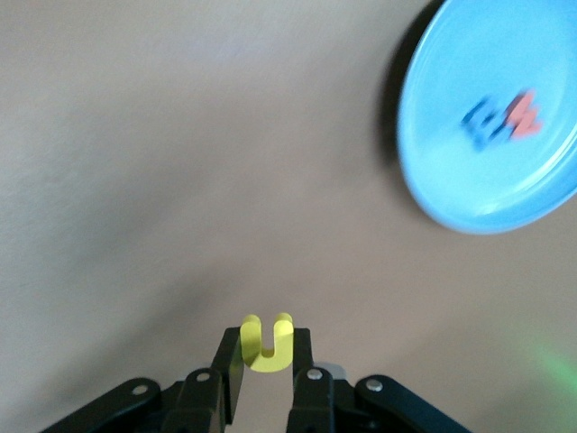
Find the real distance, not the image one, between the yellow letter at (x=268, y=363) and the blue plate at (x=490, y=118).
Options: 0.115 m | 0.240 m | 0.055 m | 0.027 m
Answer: 0.240 m
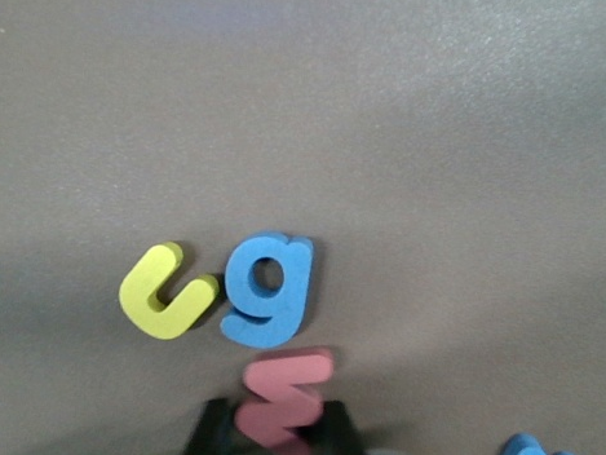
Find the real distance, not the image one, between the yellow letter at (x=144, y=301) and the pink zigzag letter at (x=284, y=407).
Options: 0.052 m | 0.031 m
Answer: 0.052 m
